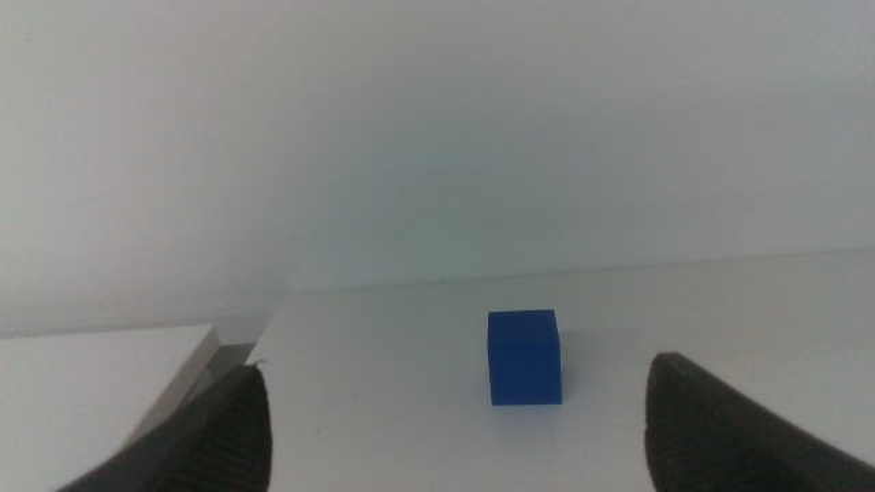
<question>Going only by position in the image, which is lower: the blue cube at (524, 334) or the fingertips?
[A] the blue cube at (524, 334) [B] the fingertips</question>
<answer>[B]</answer>
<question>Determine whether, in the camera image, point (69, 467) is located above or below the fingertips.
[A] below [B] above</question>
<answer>[A]</answer>
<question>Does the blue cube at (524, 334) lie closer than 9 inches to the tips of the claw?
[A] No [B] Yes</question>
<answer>[A]</answer>
